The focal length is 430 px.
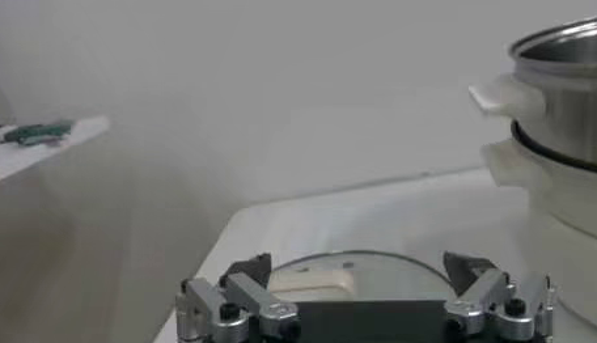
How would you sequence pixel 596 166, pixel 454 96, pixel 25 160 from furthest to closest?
pixel 454 96 → pixel 25 160 → pixel 596 166

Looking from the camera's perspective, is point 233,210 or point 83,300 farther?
point 83,300

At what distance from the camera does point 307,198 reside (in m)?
0.72

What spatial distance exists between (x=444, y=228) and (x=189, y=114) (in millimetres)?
421

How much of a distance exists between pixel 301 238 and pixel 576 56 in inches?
15.49

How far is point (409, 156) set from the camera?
2.236 ft

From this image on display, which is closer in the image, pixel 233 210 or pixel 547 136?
pixel 547 136

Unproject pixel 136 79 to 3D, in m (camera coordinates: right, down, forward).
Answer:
(-0.246, -0.142, 0.677)

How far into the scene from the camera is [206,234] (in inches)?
30.58

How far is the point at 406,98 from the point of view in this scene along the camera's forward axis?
0.65m

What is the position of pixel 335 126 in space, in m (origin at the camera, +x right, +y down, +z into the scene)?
(0.060, -0.071, 0.675)

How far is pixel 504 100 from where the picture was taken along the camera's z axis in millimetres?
318

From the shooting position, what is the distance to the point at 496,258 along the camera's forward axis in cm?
45.9

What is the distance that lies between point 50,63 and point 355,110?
47.2 cm

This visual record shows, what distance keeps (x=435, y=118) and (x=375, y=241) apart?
231 mm

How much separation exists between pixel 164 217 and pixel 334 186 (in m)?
0.30

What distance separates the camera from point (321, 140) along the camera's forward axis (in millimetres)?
687

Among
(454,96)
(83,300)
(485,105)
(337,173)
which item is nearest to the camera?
(485,105)

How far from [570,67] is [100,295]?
2.822 ft

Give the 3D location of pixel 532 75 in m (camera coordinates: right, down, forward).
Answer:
(0.172, -0.071, 0.300)

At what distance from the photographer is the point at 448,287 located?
43.0 centimetres

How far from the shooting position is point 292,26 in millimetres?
622

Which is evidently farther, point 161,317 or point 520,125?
point 161,317
